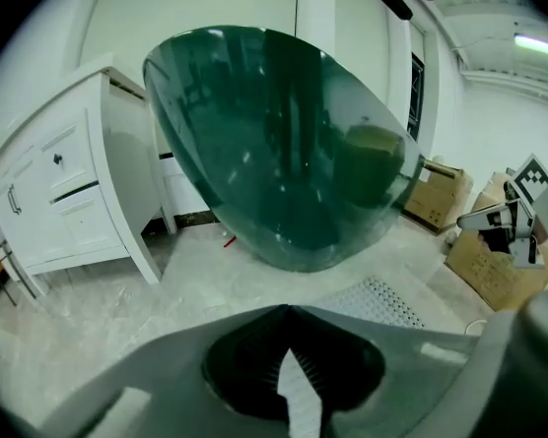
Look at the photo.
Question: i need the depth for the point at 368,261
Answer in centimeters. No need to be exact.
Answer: 60

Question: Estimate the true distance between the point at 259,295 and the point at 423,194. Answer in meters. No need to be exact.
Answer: 1.39

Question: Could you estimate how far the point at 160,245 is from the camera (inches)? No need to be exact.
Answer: 28

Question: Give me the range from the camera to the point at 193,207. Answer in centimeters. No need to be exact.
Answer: 84

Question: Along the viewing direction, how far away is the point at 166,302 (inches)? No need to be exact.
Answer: 16

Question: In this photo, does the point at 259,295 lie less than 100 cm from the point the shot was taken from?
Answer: Yes

